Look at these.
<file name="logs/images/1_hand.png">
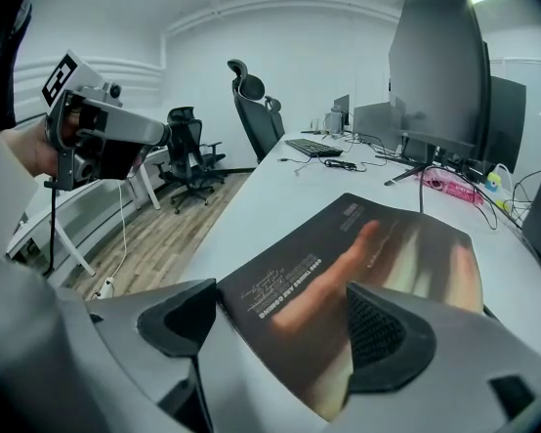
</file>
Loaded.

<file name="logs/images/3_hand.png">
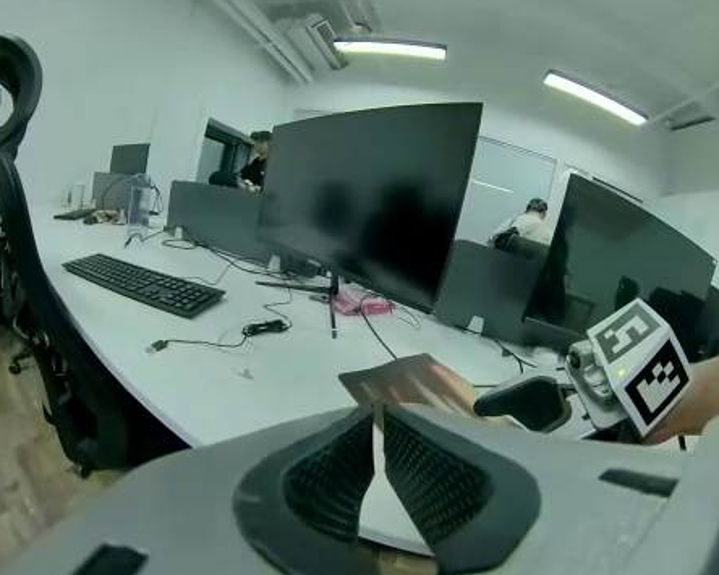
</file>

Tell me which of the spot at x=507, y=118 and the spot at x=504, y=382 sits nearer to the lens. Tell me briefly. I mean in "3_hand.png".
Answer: The spot at x=504, y=382.
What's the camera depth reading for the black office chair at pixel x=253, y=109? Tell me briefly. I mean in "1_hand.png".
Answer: The black office chair at pixel x=253, y=109 sits about 54.2 cm away.
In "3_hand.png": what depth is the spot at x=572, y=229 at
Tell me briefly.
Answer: Roughly 42.9 cm.
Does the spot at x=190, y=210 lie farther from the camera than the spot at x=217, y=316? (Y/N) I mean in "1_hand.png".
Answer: Y
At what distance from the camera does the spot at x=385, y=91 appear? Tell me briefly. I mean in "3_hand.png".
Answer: 263.5 cm, roughly.
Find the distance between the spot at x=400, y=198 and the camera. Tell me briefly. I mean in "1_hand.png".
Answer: It's about 20.4 cm away.
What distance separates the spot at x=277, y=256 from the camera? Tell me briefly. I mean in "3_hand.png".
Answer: Roughly 79.3 cm from the viewpoint.
